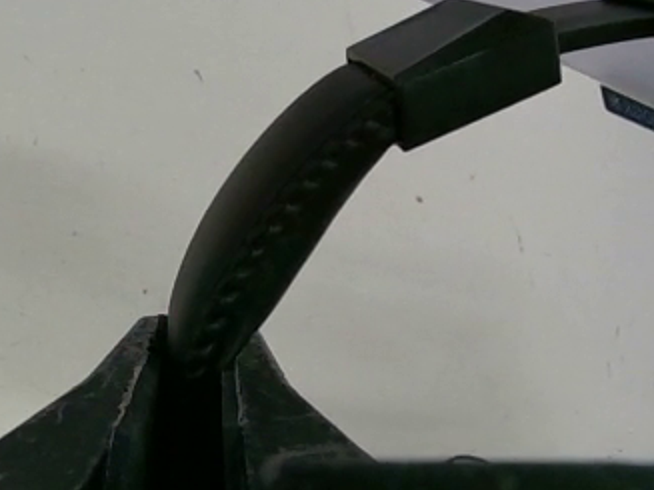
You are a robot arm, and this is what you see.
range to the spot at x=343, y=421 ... 52.7 cm
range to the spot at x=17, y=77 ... 47.5 cm
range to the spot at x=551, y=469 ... 3.7 cm
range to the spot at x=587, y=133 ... 82.9 cm
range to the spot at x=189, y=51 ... 56.3 cm
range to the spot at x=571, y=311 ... 70.8 cm
